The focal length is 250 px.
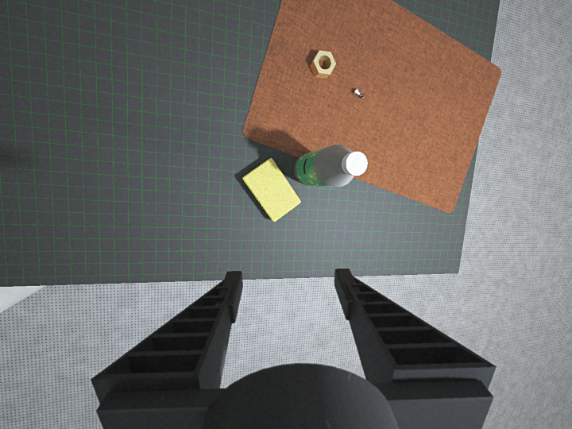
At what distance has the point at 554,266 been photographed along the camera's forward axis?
1.883 m

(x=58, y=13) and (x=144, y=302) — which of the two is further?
(x=144, y=302)

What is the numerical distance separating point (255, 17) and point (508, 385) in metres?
2.843

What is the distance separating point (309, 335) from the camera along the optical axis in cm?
145.1

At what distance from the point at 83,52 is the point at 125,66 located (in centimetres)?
5.9

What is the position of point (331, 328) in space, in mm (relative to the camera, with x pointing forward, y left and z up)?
(1481, -269, -672)

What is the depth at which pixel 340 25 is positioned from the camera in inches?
18.87

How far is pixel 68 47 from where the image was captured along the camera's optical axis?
1.262 ft

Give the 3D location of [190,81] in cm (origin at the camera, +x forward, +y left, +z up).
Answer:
(43.1, 16.4, 22.8)

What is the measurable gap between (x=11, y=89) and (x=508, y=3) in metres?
2.313

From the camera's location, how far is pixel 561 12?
1590mm

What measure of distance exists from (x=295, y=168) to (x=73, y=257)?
41.4 centimetres

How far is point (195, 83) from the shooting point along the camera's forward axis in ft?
1.421

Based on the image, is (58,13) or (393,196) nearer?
(58,13)

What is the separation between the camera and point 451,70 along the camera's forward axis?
1.807 feet

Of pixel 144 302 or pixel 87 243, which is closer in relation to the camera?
pixel 87 243

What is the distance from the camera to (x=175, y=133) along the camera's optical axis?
436mm
